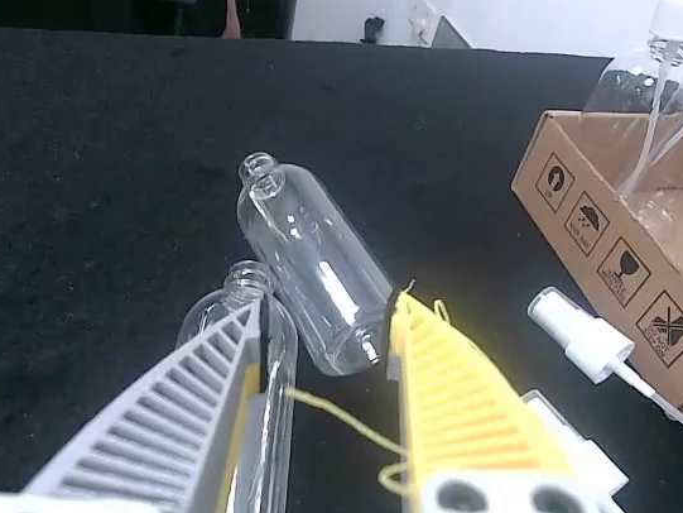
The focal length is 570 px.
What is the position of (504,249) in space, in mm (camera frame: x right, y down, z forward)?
(86, -4, 304)

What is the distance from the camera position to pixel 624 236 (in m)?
0.263

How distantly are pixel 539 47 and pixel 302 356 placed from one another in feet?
3.607

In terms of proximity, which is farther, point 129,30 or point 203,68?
point 129,30

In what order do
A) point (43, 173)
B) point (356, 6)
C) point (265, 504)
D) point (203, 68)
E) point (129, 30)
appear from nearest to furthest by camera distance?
point (265, 504)
point (43, 173)
point (203, 68)
point (129, 30)
point (356, 6)

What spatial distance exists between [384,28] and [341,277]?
66.91 inches

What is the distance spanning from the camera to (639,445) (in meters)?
0.236

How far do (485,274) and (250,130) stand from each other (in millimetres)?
158

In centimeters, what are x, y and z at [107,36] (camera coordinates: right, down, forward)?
(-15.6, -14.7, 37.8)

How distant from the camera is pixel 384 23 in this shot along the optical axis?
174.6cm

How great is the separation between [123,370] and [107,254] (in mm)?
61

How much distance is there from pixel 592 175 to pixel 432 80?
0.581 feet

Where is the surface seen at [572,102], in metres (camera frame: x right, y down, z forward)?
(0.173, -0.115, 0.431)

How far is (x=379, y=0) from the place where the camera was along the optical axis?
1690 mm

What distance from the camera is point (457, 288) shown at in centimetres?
27.8

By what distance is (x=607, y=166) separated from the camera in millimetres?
313

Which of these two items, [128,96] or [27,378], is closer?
[27,378]

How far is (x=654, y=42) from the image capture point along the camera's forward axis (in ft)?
0.845

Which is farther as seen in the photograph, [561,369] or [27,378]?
[561,369]

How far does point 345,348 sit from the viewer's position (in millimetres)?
216

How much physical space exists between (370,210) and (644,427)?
0.158 m

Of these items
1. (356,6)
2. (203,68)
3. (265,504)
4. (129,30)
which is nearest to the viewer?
(265,504)

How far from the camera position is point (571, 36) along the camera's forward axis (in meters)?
1.062
